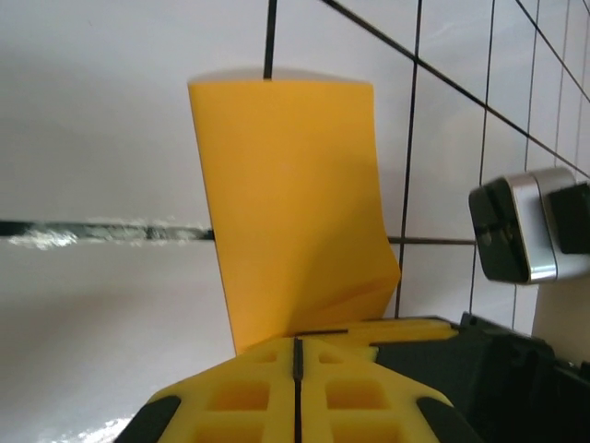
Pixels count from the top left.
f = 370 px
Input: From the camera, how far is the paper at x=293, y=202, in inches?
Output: 5.7 inches
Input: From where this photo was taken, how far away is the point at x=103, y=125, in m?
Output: 0.099 metres
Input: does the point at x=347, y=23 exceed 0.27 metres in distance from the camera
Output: no
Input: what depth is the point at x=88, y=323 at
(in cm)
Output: 9.9 centimetres
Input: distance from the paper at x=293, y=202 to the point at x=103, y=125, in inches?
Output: 2.8 inches
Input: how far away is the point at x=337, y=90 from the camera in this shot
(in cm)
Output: 15.9 centimetres
